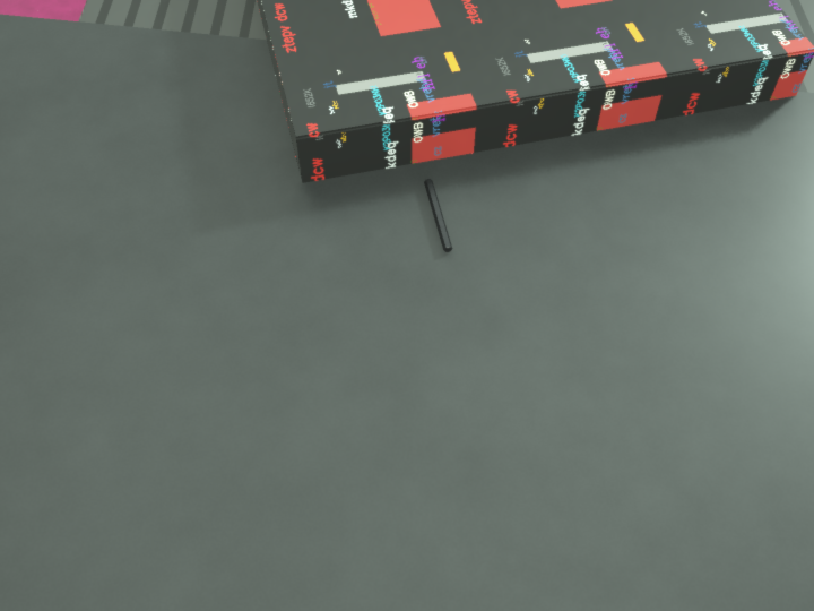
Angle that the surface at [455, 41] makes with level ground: 0 deg
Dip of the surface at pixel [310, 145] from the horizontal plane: 90 deg
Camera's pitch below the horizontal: 53 deg
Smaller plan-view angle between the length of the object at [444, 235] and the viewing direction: 11 deg
